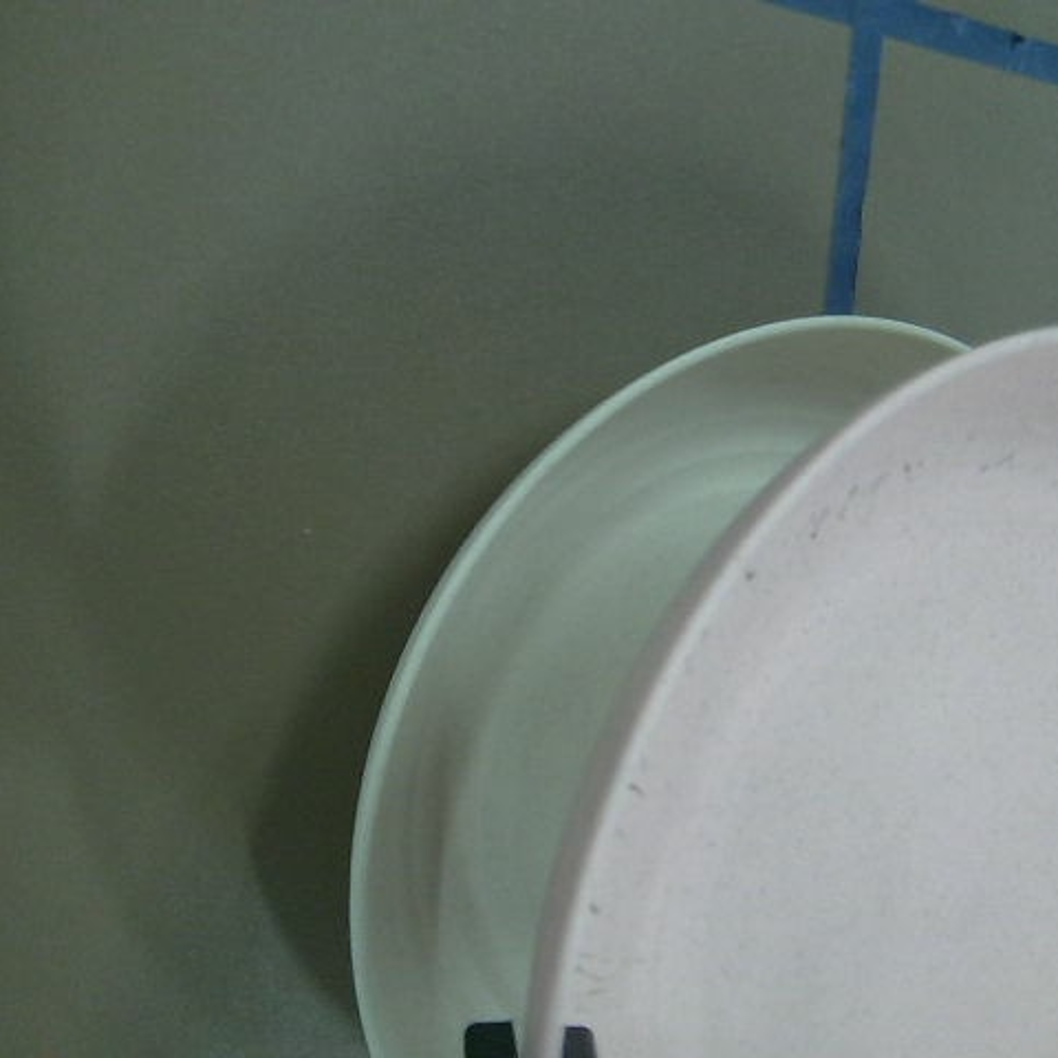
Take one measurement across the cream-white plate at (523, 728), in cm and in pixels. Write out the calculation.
Actual size ≈ 16.3 cm
Edge pixels: (357, 1003), (794, 320)
Apparent size = sqrt((794 - 357)^2 + (1003 - 320)^2) = 811 px
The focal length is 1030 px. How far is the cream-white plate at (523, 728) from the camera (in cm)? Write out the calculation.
Distance = focal length * actual size / apparent size = 1030 * 16.3 / 811 = 20.7 cm
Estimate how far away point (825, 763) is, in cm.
18.6
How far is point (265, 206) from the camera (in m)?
0.19
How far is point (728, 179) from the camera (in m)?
0.23
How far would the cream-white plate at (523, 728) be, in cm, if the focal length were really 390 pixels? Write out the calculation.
Distance = focal length * actual size / apparent size = 390 * 16.3 / 811 = 7.8 cm
